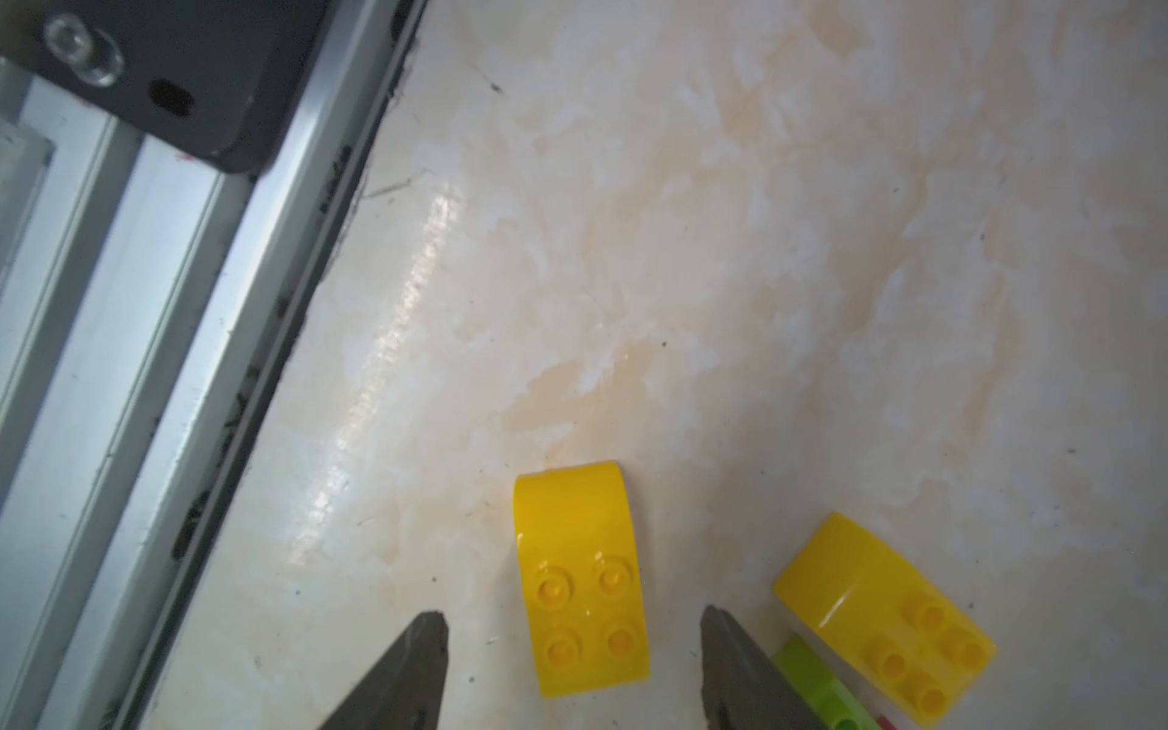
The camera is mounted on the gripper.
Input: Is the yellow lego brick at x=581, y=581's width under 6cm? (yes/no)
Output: yes
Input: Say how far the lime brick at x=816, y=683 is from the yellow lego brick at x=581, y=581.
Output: 7.8cm or so.
